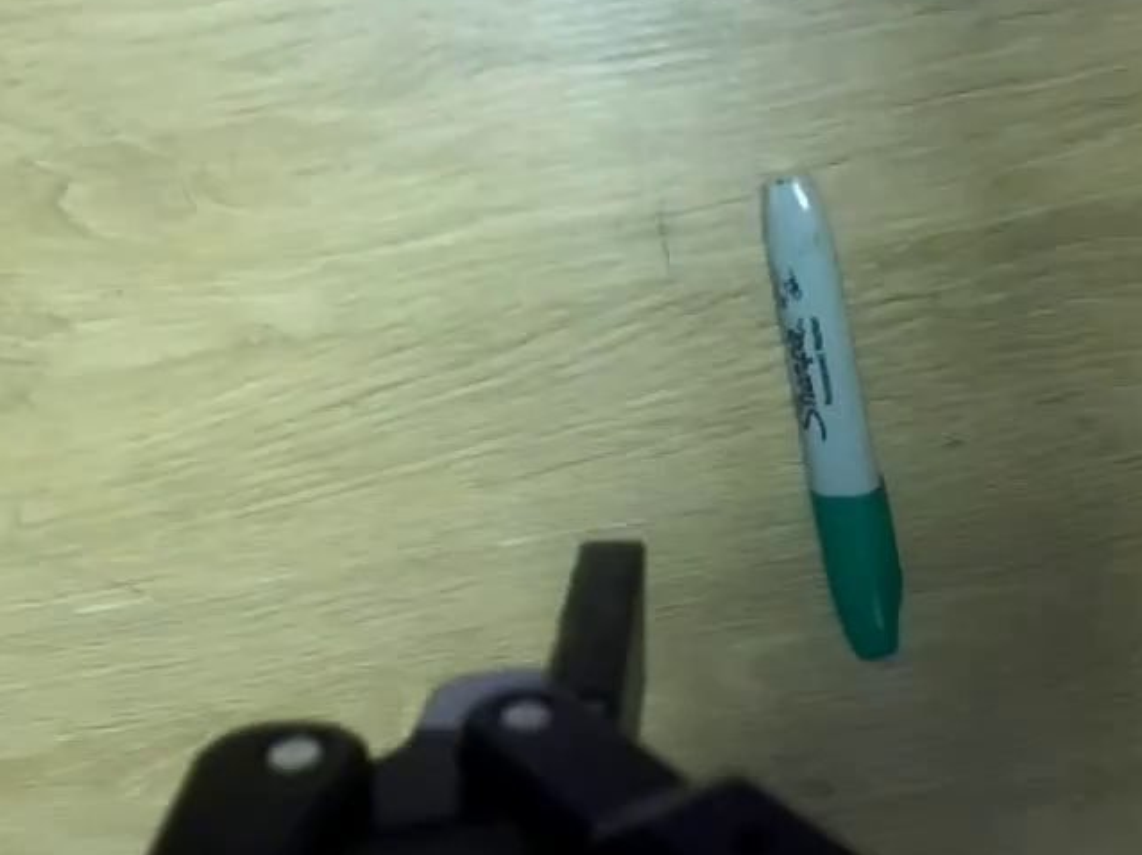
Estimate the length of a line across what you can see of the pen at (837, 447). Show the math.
True size: about 14.3 cm
Endpoints: (779, 177), (883, 658)
Size in pixels = sqrt((883 - 779)^2 + (658 - 177)^2) = 492 px
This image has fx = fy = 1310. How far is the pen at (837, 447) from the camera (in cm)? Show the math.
Depth = focal length * true size / size in pixels = 1310 * 14.3 / 492 = 38.1 cm
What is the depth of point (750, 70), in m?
0.340
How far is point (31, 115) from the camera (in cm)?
33.6
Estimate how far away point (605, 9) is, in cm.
33.4
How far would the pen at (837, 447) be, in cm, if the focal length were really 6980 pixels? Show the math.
Depth = focal length * true size / size in pixels = 6980 * 14.3 / 492 = 202.9 cm
